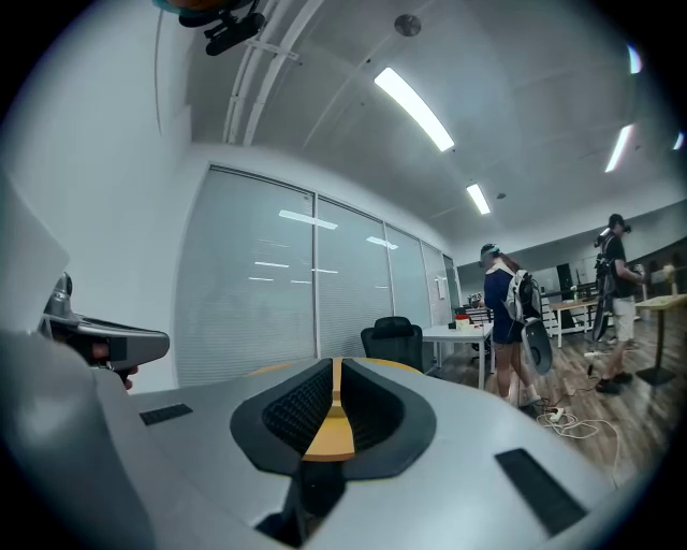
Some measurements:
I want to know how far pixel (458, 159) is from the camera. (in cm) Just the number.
214.4

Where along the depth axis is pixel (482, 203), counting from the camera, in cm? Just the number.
227.3

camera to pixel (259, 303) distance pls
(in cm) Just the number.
111.7

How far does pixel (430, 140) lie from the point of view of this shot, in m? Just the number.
1.836

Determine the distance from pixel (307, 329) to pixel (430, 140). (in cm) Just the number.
305.6

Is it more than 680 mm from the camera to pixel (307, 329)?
Yes.

